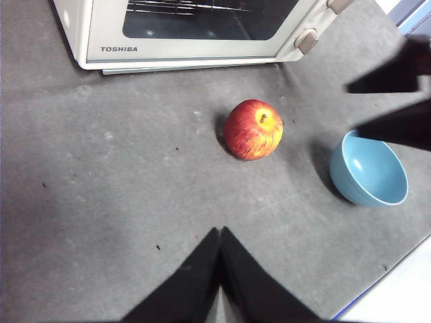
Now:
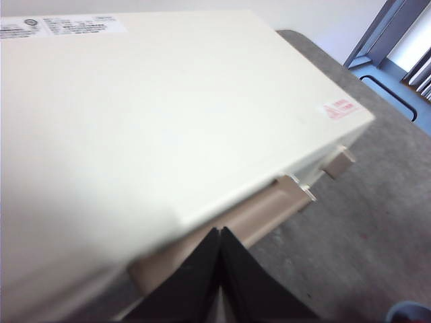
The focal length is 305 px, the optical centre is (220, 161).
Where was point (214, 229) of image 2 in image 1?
on the gripper
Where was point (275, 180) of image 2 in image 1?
out of view
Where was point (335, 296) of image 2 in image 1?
[315, 130]
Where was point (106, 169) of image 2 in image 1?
out of view
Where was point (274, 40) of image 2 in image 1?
out of view
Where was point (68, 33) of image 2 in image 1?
out of view
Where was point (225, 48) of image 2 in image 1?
out of view
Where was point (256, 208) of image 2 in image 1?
out of view
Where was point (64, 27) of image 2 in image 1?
out of view
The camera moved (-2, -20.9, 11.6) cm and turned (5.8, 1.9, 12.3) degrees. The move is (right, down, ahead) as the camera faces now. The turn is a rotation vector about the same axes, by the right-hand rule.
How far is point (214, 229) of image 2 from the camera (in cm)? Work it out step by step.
In image 1: it moves with the camera, so can't triangulate
Estimated depth: about 11.8 cm
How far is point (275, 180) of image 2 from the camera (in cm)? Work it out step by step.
In image 1: out of view, so can't triangulate
Estimated depth: about 22.7 cm
